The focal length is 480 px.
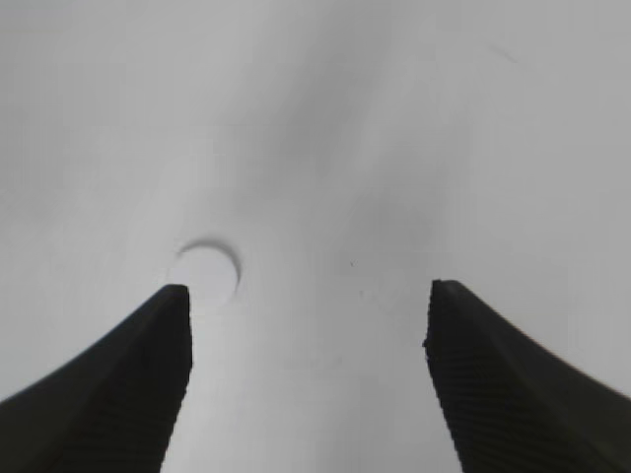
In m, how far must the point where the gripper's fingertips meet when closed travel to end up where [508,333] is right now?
0.048

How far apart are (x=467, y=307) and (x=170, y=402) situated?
6.6cm

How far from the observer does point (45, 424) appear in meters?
0.066

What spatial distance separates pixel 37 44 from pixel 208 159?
4.24 inches

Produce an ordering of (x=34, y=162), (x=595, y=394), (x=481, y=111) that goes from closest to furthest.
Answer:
(x=595, y=394) → (x=34, y=162) → (x=481, y=111)

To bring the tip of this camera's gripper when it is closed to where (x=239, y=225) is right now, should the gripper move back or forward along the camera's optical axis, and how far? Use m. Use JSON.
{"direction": "forward", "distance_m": 0.156}

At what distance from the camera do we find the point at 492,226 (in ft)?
0.969

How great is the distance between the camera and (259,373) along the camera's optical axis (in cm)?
28.1

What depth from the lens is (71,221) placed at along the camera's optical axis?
267 mm

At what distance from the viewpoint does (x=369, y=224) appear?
0.940 feet

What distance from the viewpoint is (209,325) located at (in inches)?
10.91

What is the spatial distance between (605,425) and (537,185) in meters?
0.258

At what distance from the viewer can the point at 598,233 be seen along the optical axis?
0.303m

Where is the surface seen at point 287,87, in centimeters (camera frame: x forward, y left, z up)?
(27.9, 1.7, 7.6)

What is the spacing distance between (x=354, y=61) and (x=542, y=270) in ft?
0.562

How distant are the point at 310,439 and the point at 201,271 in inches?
4.65

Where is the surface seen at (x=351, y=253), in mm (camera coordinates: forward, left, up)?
(286, -20, -21)

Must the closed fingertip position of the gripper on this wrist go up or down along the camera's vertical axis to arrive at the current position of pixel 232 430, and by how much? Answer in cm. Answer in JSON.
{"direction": "down", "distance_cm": 9.7}

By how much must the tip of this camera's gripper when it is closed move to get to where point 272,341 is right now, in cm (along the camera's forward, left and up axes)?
(16.1, 2.5, -4.6)

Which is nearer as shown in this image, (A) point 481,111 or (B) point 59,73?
(B) point 59,73

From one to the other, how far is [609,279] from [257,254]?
0.220m

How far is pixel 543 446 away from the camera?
0.068 m

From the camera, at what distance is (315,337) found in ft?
0.934

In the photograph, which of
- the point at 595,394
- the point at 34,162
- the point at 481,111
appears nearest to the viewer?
the point at 595,394

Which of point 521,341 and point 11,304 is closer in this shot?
point 521,341

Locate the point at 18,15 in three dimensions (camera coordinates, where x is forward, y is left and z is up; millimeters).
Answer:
(261, 161, 109)

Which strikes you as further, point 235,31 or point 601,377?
point 601,377
